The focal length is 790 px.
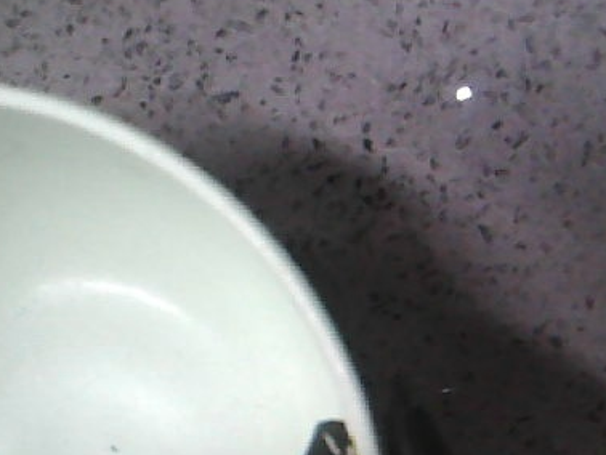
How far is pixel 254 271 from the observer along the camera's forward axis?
135 mm

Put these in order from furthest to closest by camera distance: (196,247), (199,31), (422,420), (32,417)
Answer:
(199,31)
(32,417)
(196,247)
(422,420)

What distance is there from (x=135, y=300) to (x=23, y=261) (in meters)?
0.02

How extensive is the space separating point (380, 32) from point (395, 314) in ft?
0.20

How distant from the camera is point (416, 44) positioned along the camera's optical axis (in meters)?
0.17

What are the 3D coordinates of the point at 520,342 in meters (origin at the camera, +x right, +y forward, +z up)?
(0.044, 0.155, -0.023)

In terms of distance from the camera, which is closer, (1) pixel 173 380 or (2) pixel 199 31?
(1) pixel 173 380

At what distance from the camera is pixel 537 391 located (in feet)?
0.50

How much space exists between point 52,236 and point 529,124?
0.10 metres

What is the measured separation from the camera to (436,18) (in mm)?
171

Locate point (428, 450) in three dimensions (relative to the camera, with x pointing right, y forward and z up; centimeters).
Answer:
(1.6, 9.8, -2.8)

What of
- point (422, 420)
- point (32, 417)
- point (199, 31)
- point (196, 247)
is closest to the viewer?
point (422, 420)

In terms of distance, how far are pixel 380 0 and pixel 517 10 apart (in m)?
0.03

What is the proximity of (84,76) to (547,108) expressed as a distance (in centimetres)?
10.6

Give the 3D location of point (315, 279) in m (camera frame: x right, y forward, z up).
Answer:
(0.003, 0.168, -0.011)

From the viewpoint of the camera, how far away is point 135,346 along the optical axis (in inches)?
6.22

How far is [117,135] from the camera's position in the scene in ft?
0.38

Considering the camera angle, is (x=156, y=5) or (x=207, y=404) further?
(x=156, y=5)

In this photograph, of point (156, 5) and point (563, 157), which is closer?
point (563, 157)

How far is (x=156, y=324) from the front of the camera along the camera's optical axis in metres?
0.16

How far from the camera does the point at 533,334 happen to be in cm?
15.5

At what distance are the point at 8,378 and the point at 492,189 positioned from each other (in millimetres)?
105

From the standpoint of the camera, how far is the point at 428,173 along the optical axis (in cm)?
16.6
